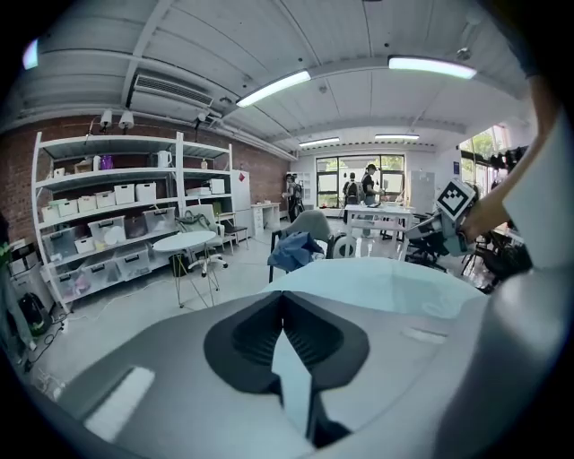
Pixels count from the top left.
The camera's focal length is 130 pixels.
The distance between the lens and pixel x=201, y=220 is 1.85 metres.
The chair at x=311, y=220 is at a depth of 1.26 metres.
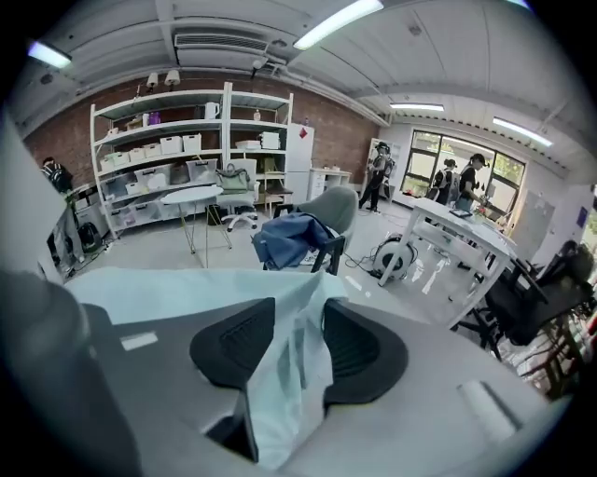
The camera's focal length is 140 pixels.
The distance between the lens and the blue garment at x=289, y=237 is 0.70 metres.
The small round white table at x=191, y=194 is at a depth of 0.94 metres.
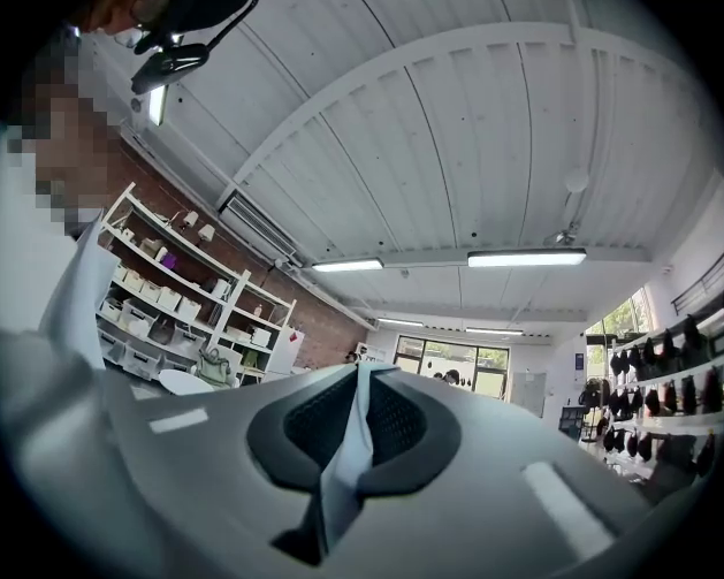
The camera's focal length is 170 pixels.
The distance between the lens and pixel x=345, y=332 is 5.64 metres.
Pixel x=205, y=366 is at a depth of 1.66 metres.
